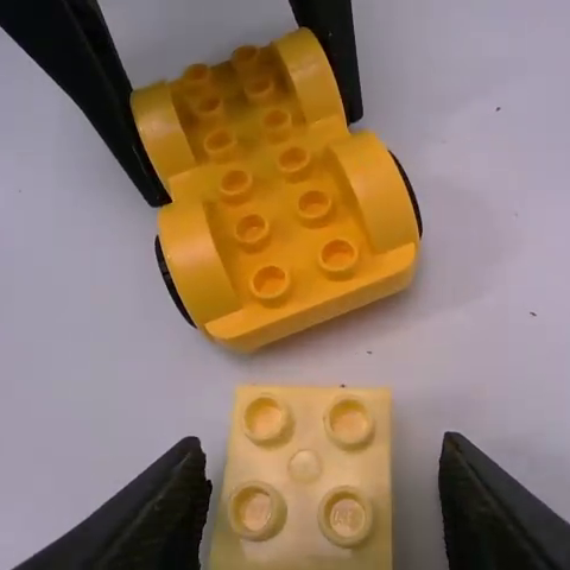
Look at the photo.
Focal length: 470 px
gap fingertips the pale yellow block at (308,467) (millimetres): 8
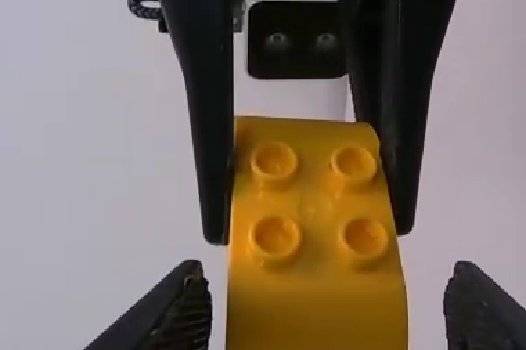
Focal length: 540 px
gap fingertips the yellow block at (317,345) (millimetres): 9
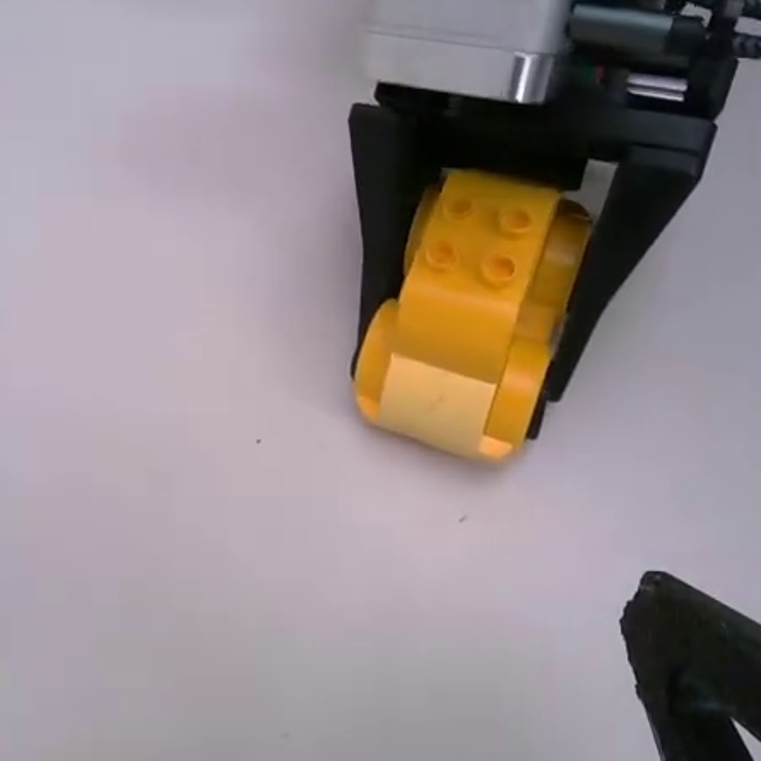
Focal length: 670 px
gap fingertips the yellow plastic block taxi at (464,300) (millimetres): 114
